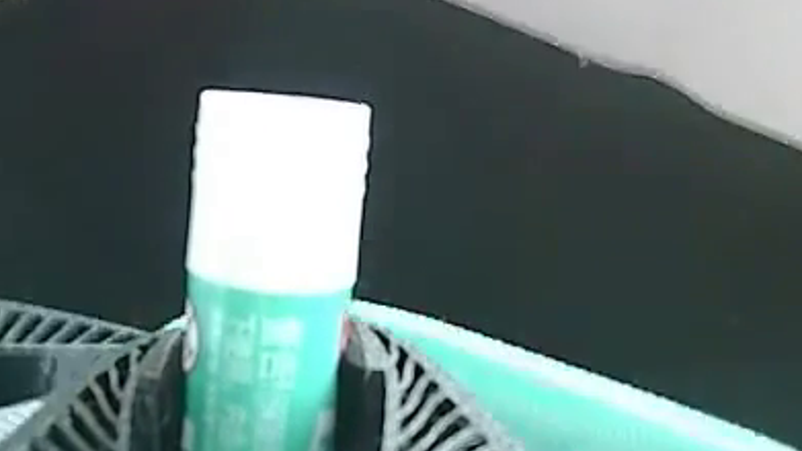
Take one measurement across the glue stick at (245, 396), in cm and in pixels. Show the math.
Real size: about 1.9 cm
Edges: (186, 393), (333, 402)
Size in pixels = sqrt((333 - 186)^2 + (402 - 393)^2) = 147 px
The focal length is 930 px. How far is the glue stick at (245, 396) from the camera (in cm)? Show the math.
Depth = focal length * real size / size in pixels = 930 * 1.9 / 147 = 12.0 cm
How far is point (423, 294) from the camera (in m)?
0.456
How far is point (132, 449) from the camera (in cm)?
10.8
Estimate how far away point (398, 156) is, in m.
0.540
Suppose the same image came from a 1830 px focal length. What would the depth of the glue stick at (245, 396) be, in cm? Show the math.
Depth = focal length * real size / size in pixels = 1830 * 1.9 / 147 = 23.7 cm
